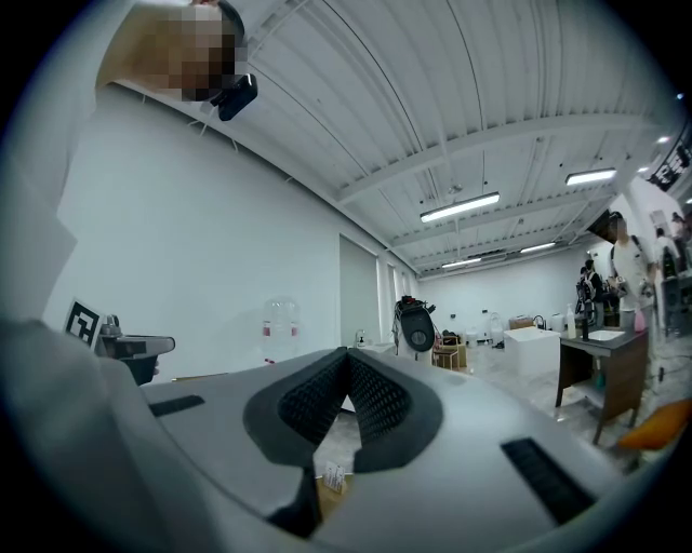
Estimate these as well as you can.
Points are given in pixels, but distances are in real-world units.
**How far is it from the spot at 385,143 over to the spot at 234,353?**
2.50 m

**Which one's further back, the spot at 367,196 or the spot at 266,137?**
The spot at 367,196

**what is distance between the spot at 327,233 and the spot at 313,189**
0.63 m

